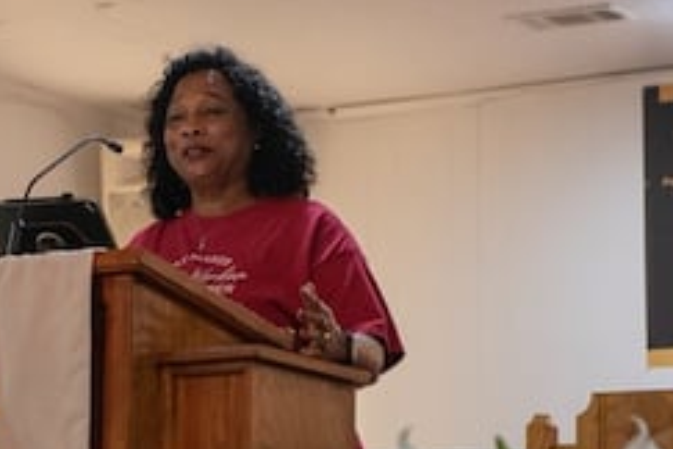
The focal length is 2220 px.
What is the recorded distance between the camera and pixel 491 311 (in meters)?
8.96

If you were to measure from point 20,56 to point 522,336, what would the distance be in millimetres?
2267

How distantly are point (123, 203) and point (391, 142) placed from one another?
3.77 feet

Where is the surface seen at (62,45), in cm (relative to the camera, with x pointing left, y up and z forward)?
(103, 67, 827)

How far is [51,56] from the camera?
27.7 ft

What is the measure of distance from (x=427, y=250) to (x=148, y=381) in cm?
607

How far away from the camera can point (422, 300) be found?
9.12 metres

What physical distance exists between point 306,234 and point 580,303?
508 cm

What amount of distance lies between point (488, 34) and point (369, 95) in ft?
3.64

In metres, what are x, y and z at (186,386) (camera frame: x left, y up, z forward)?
(0.21, -0.23, 3.10)

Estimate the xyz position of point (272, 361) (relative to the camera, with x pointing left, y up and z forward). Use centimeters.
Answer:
(9, -19, 312)

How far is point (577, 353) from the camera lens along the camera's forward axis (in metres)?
8.73

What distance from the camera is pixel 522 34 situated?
8155 mm

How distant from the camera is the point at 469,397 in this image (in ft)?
29.3

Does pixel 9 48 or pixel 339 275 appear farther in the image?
pixel 9 48

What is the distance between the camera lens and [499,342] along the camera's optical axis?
8.93 m

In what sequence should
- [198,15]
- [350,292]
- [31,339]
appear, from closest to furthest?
[31,339], [350,292], [198,15]

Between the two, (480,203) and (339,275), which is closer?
(339,275)

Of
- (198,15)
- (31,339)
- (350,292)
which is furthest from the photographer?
(198,15)

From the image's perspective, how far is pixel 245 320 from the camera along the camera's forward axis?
10.7 ft

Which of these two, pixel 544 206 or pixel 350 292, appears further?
pixel 544 206

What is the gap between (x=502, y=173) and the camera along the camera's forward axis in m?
9.00

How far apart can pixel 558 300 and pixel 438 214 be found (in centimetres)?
64
